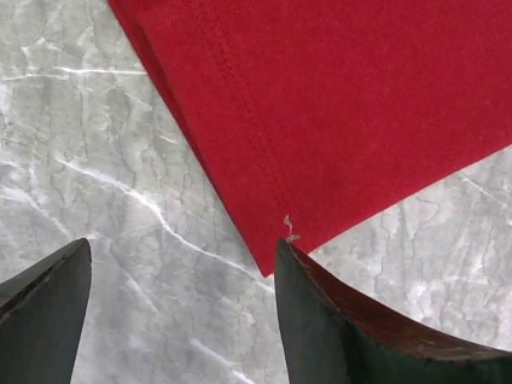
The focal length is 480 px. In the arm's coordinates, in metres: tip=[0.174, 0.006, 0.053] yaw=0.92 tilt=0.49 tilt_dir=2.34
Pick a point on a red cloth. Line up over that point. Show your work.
Red cloth: at (338, 56)
Going straight down, the gripper lands at: (175, 194)
Error right in the picture ≈ 0.062 m
Error up in the picture ≈ 0.054 m
Picture right, in the arm's axes = (cos(yaw), sin(yaw)) = (cos(0.92), sin(0.92)) = (0.606, 0.796)
Picture up, in the arm's axes = (-sin(yaw), cos(yaw)) = (-0.796, 0.606)
Move = error right × picture right + error up × picture up = 0.062 × (0.606, 0.796) + 0.054 × (-0.796, 0.606) = (-0.005, 0.082) m
Goal = tip + move = (0.174, 0.006) + (-0.005, 0.082) = (0.169, 0.088) m
Distance to move = √((-0.005)² + 0.082²) = 0.082 m
Lined up before the move (within 0.02 m)? 0.082 ≥ 0.02, so no
